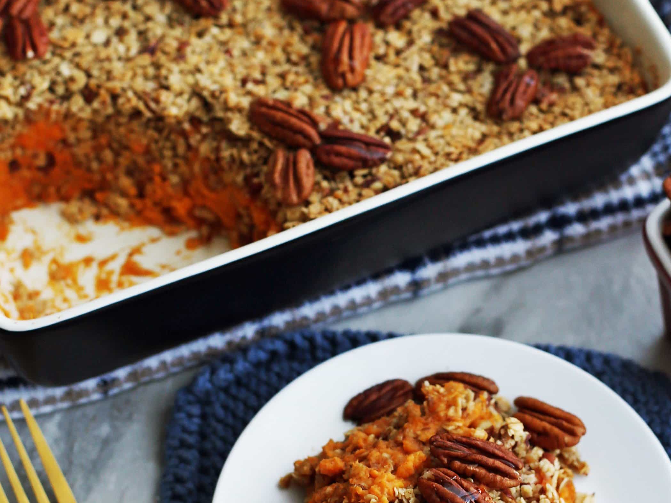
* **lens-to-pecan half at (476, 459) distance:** 61.2 cm
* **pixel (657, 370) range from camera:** 70.7 cm
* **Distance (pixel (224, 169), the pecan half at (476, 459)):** 17.1 cm
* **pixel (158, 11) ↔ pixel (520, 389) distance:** 21.5 cm
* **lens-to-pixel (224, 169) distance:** 71.6 cm
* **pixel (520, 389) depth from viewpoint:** 66.6 cm
